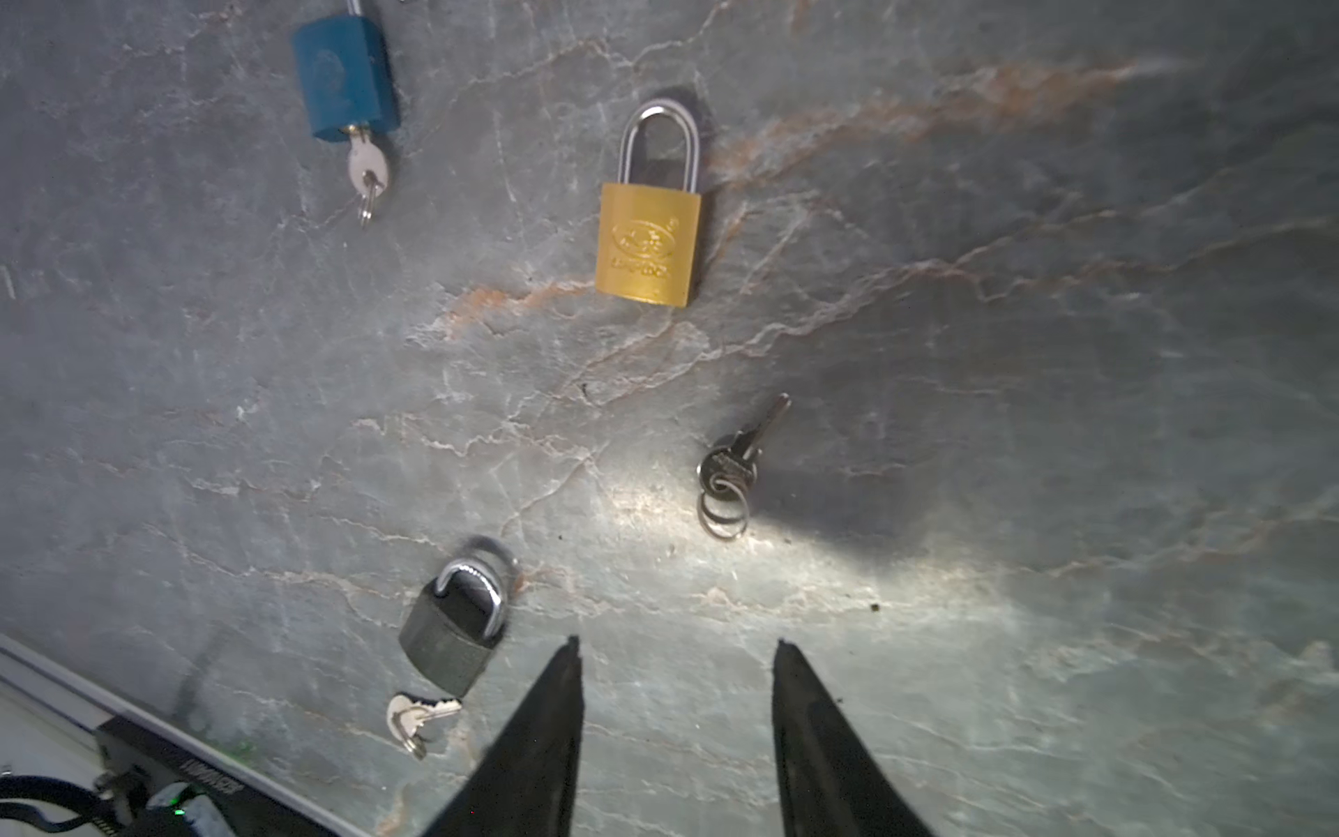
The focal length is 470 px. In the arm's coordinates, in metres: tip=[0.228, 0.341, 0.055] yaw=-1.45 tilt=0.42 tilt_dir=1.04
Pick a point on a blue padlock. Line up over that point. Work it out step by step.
Blue padlock: pixel (337, 44)
Going straight down, the gripper lands at: (722, 559)
Offset right in the picture: about -0.106 m
Offset up in the picture: about 0.131 m
Picture right, in the arm's axes = (cos(yaw), sin(yaw)) = (cos(-1.45), sin(-1.45)) = (0.121, -0.993)
Picture up, in the arm's axes = (-sin(yaw), cos(yaw)) = (0.993, 0.121)
Move = offset right * picture right + offset up * picture up = -0.106 * (0.121, -0.993) + 0.131 * (0.993, 0.121) = (0.117, 0.121) m
New position = tip + move = (0.228, 0.341) + (0.117, 0.121) = (0.345, 0.462) m
Distance to move = sqrt(0.117^2 + 0.121^2) = 0.168 m
Lined up to begin with (within 0.02 m)? 0.168 >= 0.02, so no
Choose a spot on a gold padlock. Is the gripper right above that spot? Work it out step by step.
Gold padlock: pixel (648, 216)
Going straight down, the gripper lands at: (722, 559)
Offset right in the picture: about -0.016 m
Offset up in the picture: about 0.086 m
Picture right, in the arm's axes = (cos(yaw), sin(yaw)) = (cos(-1.45), sin(-1.45)) = (0.121, -0.993)
Picture up, in the arm's axes = (-sin(yaw), cos(yaw)) = (0.993, 0.121)
Move = offset right * picture right + offset up * picture up = -0.016 * (0.121, -0.993) + 0.086 * (0.993, 0.121) = (0.083, 0.026) m
New position = tip + move = (0.228, 0.341) + (0.083, 0.026) = (0.311, 0.367) m
Distance to move = sqrt(0.083^2 + 0.026^2) = 0.087 m
Lined up (within 0.02 m)? 0.087 >= 0.02, so no
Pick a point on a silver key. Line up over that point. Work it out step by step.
Silver key: pixel (411, 713)
Going straight down, the gripper lands at: (722, 559)
Offset right in the picture: about -0.131 m
Offset up in the picture: about -0.091 m
Picture right, in the arm's axes = (cos(yaw), sin(yaw)) = (cos(-1.45), sin(-1.45)) = (0.121, -0.993)
Picture up, in the arm's axes = (-sin(yaw), cos(yaw)) = (0.993, 0.121)
Move = offset right * picture right + offset up * picture up = -0.131 * (0.121, -0.993) + (-0.091) * (0.993, 0.121) = (-0.106, 0.119) m
New position = tip + move = (0.228, 0.341) + (-0.106, 0.119) = (0.122, 0.460) m
Distance to move = sqrt((-0.106)^2 + 0.119^2) = 0.159 m
Lined up to begin with (within 0.02 m)? 0.159 >= 0.02, so no
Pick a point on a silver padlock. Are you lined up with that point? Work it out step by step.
Silver padlock: pixel (457, 617)
Going straight down, the gripper lands at: (722, 559)
Offset right in the picture: about -0.090 m
Offset up in the picture: about -0.032 m
Picture right, in the arm's axes = (cos(yaw), sin(yaw)) = (cos(-1.45), sin(-1.45)) = (0.121, -0.993)
Picture up, in the arm's axes = (-sin(yaw), cos(yaw)) = (0.993, 0.121)
Move = offset right * picture right + offset up * picture up = -0.090 * (0.121, -0.993) + (-0.032) * (0.993, 0.121) = (-0.043, 0.085) m
New position = tip + move = (0.228, 0.341) + (-0.043, 0.085) = (0.185, 0.426) m
Distance to move = sqrt((-0.043)^2 + 0.085^2) = 0.095 m
Lined up (within 0.02 m)? 0.095 >= 0.02, so no
